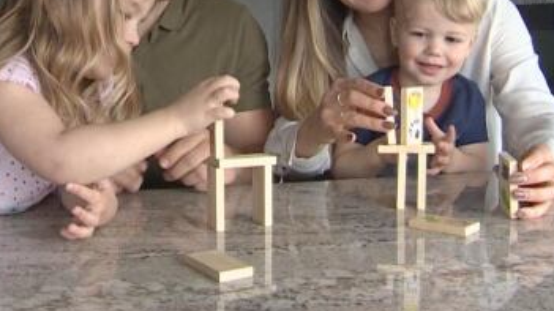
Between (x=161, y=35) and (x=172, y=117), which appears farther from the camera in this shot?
(x=161, y=35)

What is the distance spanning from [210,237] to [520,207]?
0.40 metres

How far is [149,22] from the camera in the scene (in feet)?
5.51

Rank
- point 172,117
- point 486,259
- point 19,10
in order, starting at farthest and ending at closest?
point 19,10, point 172,117, point 486,259

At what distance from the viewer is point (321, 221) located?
1.05 m

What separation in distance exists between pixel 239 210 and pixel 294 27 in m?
0.61

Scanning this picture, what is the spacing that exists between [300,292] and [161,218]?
375 mm

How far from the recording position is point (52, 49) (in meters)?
1.23

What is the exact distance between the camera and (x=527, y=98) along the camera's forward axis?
1568 millimetres

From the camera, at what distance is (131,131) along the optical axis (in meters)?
1.09

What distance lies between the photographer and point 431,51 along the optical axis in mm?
1515

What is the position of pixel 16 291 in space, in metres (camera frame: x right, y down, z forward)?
(-0.22, 0.12, 0.74)

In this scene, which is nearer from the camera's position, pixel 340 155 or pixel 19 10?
pixel 19 10

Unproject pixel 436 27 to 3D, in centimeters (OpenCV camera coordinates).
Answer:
(28, -22, 150)

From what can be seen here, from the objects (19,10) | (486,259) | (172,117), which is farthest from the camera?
(19,10)

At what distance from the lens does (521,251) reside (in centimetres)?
91

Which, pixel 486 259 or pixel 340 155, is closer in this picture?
pixel 486 259

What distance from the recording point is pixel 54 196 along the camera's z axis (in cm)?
128

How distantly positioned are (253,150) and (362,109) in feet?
1.76

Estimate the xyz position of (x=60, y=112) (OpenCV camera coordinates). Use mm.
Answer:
(-299, -59, 1184)

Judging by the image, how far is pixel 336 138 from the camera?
4.24 ft

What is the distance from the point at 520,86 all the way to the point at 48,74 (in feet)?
2.86

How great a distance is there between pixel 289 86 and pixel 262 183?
0.60 meters
